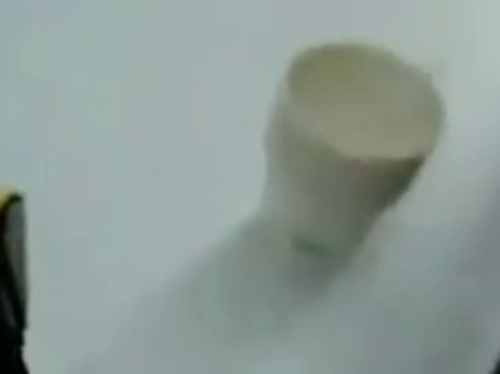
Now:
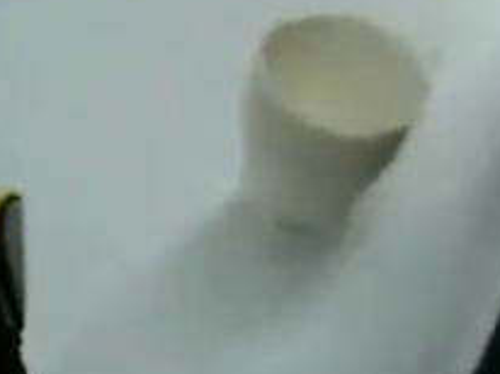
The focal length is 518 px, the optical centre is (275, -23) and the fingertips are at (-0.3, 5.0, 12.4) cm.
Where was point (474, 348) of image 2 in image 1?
[482, 370]
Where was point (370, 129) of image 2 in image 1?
[388, 155]
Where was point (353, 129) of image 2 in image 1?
[372, 155]
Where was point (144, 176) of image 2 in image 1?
[164, 195]
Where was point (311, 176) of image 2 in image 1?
[331, 199]
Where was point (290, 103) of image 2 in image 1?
[312, 129]
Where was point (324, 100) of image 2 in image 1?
[346, 126]
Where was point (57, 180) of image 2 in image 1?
[73, 195]
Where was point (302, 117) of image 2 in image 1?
[323, 143]
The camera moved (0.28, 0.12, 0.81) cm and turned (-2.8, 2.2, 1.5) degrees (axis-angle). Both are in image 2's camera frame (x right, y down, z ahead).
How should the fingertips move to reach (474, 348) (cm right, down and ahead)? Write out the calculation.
In image 1: (482, 370)
Lens distortion: too large to triangulate
Depth by eye ≈ 20.4 cm
Right of the camera ≈ 10.4 cm
Down from the camera ≈ 19.3 cm
Offset = (right, down, depth) − fingertips = (10.4, 19.3, 20.4) − (-0.3, 5.0, 12.4) = (10.7, 14.3, 8.0) cm
Between the fingers? no
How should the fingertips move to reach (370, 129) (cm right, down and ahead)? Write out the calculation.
In image 1: (388, 155)
Lens distortion: too large to triangulate
Depth by eye ≈ 19.3 cm
Right of the camera ≈ 3.7 cm
Down from the camera ≈ 5.9 cm
Offset = (right, down, depth) − fingertips = (3.7, 5.9, 19.3) − (-0.3, 5.0, 12.4) = (4.0, 0.9, 6.9) cm
Between the fingers? no
